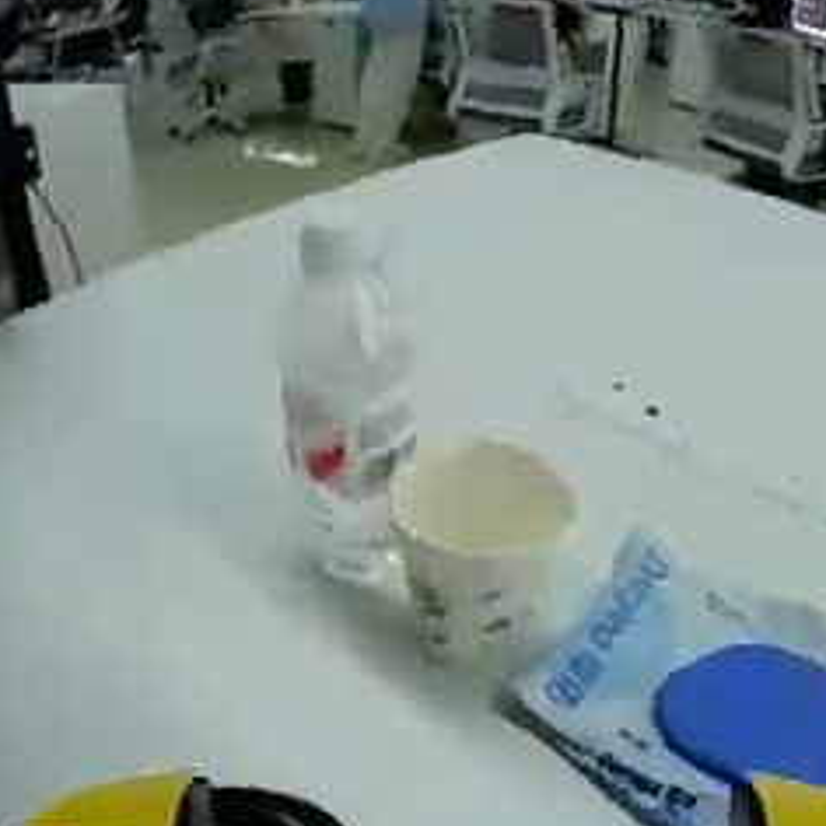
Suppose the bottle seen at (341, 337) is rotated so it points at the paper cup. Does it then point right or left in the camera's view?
right
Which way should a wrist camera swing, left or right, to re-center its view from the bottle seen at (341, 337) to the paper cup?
right
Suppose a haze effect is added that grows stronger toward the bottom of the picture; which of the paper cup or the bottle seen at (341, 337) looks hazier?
the paper cup
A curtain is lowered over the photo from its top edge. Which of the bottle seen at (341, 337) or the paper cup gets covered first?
the bottle
